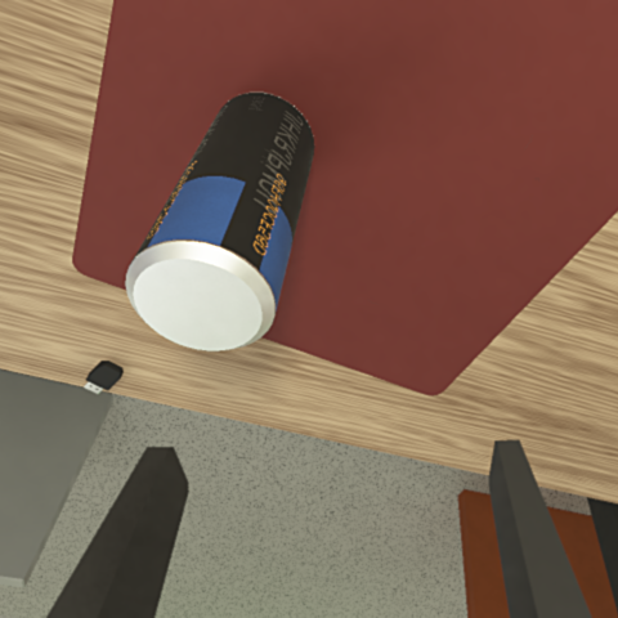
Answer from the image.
<question>Check whether the can sits less than 5.4 centimeters away from the jaw tips. Reply YES or NO.</question>
<answer>NO</answer>
<question>How far are the gripper fingertips from pixel (231, 162) (cm)?</question>
<answer>14.4</answer>
<question>distance left right from fingers to the plug (cm)? Count right as positive.</question>
<answer>-20.5</answer>
<question>how far is pixel (365, 26) off the gripper centerline, left or right (cm)? Count right as positive.</question>
<answer>0.3</answer>
